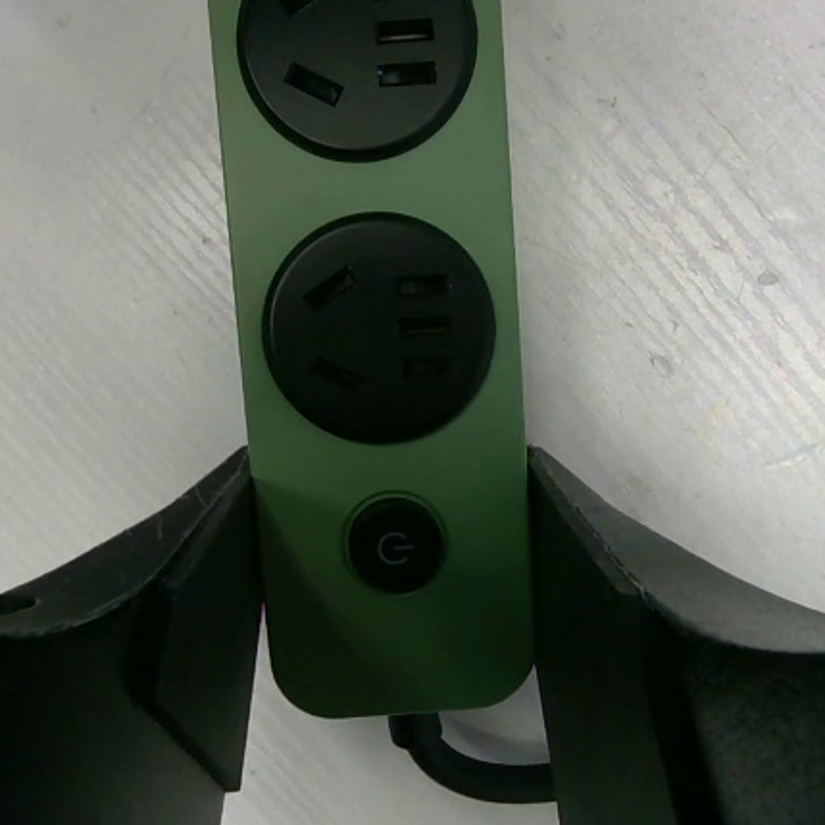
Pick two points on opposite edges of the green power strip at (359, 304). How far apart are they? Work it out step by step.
True span ≈ 4.4 cm
Endpoints: (239, 311), (516, 296)
Span in pixels = √((516 - 239)² + (311 - 296)²) = 277 px
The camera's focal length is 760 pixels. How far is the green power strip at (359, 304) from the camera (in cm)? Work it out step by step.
Depth = focal length × true span / span in pixels = 760 × 4.4 / 277 = 12.1 cm
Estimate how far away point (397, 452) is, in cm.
12.2
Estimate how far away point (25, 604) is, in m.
0.074
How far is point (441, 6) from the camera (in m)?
0.110
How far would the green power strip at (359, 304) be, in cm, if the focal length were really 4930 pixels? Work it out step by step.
Depth = focal length × true span / span in pixels = 4930 × 4.4 / 277 = 78.3 cm
